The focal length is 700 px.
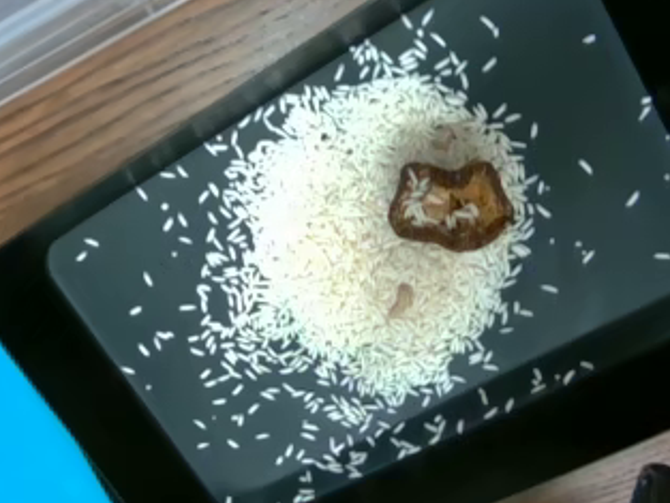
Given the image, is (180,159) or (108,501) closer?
(180,159)

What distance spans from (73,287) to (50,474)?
102mm

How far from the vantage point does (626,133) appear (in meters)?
0.27

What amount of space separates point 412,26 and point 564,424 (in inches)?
6.79

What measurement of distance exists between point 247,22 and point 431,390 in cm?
17.2

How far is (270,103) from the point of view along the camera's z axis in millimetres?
272

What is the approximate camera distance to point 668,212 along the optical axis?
27.6 cm

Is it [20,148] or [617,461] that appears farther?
[617,461]

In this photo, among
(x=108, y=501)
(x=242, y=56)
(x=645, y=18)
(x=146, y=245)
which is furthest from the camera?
(x=108, y=501)

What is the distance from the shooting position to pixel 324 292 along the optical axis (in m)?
0.29

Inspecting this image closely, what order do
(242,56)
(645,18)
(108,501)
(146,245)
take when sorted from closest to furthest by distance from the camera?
1. (645,18)
2. (242,56)
3. (146,245)
4. (108,501)

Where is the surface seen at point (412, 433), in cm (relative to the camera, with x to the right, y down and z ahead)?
(3.4, 8.1, 31.3)

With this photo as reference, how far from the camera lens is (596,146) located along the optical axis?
10.60 inches

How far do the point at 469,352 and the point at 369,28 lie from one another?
0.14m

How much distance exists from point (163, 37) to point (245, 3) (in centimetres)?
3.5

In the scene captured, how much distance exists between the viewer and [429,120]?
0.27m

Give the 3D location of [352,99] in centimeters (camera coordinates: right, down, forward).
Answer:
(0.6, -5.9, 26.9)

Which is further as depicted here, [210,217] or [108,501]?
[108,501]

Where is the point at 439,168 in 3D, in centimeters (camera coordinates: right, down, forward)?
(3.8, -3.0, 25.6)

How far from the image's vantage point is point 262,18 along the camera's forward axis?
0.27 m

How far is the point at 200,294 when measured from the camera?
0.981ft

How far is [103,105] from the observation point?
28.0cm

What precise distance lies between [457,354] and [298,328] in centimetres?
6.8
